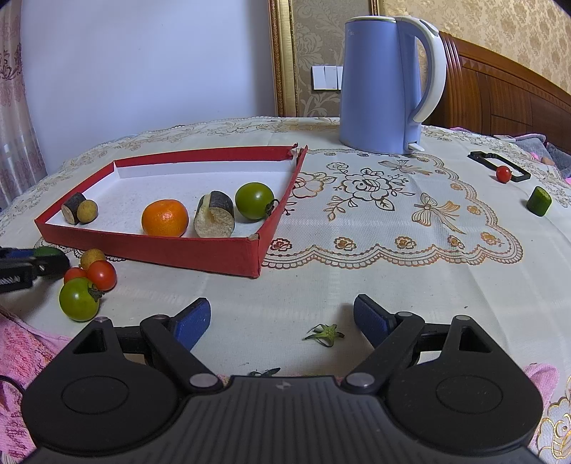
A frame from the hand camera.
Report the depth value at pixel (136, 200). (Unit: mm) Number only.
310
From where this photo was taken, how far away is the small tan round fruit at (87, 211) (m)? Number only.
0.267
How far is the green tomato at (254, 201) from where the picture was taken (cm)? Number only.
23.2
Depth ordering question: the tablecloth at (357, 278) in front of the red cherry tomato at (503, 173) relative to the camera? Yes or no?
Yes
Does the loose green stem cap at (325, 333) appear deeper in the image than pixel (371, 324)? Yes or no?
Yes
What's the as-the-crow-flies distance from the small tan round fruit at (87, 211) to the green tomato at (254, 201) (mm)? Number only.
219
